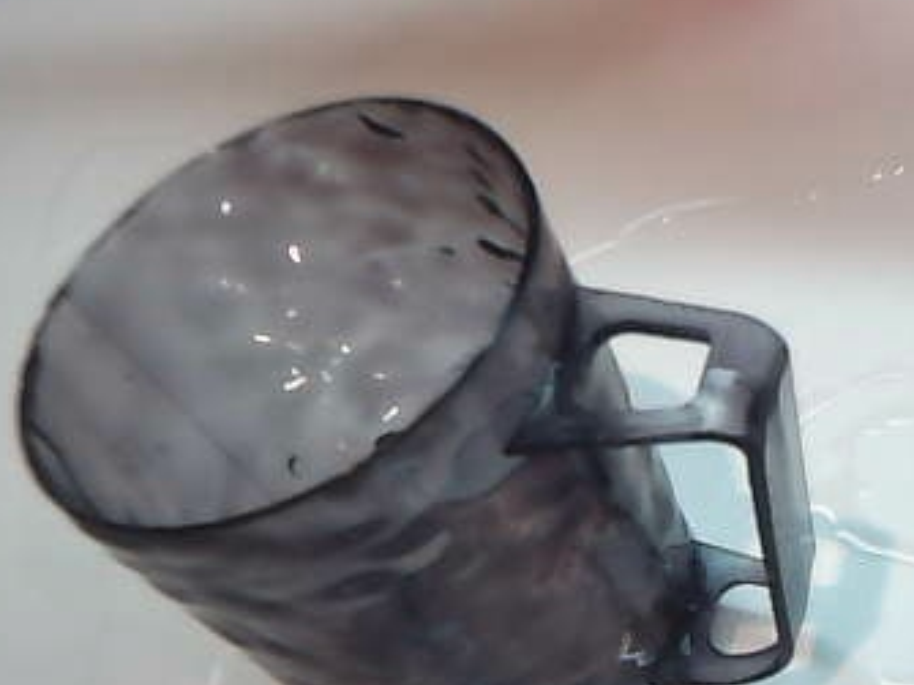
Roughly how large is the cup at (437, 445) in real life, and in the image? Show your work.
True size ~ 12.5 cm
Edge pixels: (121, 220), (761, 675)
Size in the image = sqrt((761 - 121)**2 + (675 - 220)**2) = 785 px
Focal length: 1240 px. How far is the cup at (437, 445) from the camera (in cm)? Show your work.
Distance = focal length * true size / size in the image = 1240 * 12.5 / 785 = 19.7 cm
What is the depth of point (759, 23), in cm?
32.9
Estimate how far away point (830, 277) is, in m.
0.269
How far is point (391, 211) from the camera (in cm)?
19.8
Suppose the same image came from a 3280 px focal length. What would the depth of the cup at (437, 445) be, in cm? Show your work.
Distance = focal length * true size / size in the image = 3280 * 12.5 / 785 = 52.2 cm
